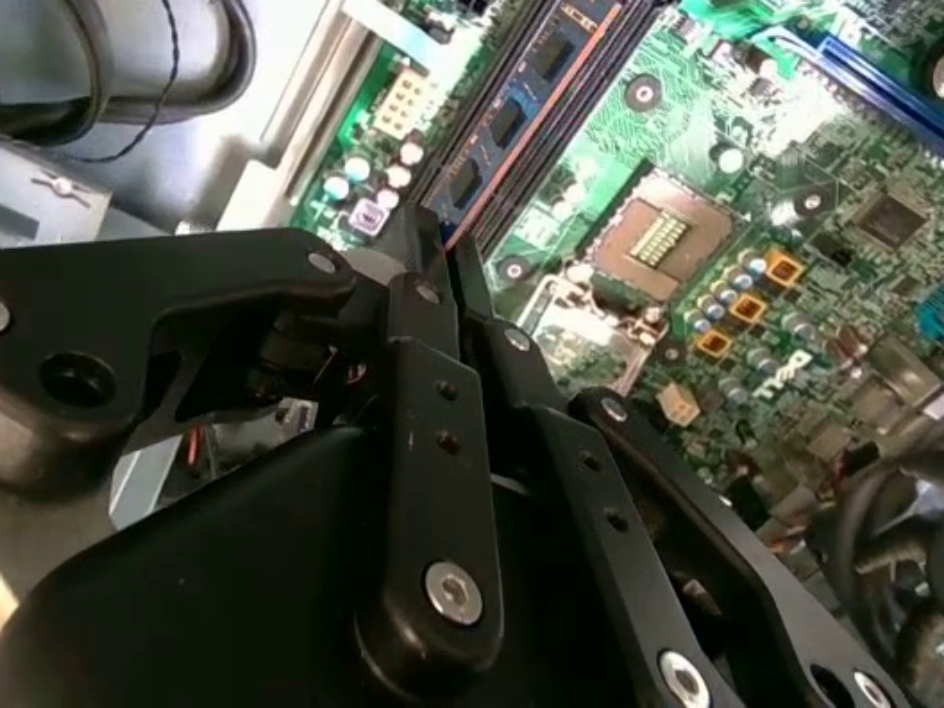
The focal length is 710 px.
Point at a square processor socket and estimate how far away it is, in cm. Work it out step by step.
Position in the image: (667, 229)
Edges: (628, 285), (695, 192)
Size in the image = √((695 − 628)² + (285 − 192)²) = 115 px
Physical size ≈ 4.0 cm
Depth = focal length × physical size ÷ size in the image = 710 × 4.0 ÷ 115 = 24.7 cm
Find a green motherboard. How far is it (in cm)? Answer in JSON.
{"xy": [732, 251], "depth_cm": 25.4}
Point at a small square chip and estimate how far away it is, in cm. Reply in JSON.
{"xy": [887, 217], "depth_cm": 24.4}
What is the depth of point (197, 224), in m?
0.265
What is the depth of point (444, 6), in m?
0.212
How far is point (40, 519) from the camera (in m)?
0.065
